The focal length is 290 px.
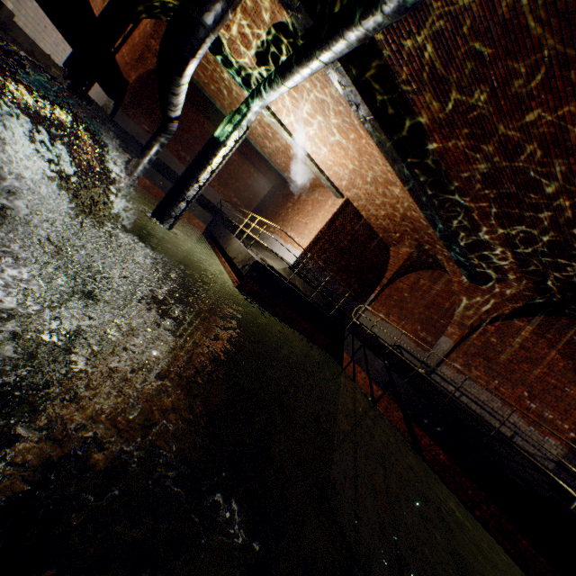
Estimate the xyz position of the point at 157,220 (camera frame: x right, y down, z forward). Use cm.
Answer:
(-457, -239, 1011)

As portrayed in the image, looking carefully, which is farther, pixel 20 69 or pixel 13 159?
pixel 20 69

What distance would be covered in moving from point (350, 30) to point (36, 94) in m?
4.83

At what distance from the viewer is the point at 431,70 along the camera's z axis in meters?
5.13

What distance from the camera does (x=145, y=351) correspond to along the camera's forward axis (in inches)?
381

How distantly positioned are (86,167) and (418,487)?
10.3 metres

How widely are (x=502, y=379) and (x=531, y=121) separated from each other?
25.7 ft

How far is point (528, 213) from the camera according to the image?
21.2 feet

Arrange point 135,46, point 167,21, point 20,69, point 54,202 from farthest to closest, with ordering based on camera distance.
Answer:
point 135,46, point 167,21, point 54,202, point 20,69

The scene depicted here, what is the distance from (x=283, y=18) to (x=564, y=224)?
295 inches

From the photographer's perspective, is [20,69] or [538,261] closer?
[20,69]

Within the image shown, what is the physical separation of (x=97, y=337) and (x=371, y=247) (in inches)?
460

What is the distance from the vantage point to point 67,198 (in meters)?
5.34

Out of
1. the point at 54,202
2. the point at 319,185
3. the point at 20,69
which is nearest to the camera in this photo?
the point at 20,69

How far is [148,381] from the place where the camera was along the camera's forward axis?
28.0 feet

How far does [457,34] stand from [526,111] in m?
1.62

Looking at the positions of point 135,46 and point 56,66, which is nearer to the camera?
point 56,66

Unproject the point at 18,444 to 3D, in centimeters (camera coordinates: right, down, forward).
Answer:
(-478, 277, 511)

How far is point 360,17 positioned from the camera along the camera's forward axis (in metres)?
4.41

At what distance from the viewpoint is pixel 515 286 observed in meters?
9.12

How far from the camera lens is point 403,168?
7.44 metres

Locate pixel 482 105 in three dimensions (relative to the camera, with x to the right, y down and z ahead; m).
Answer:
(3.43, -3.20, 5.06)

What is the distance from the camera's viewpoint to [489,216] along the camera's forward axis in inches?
290
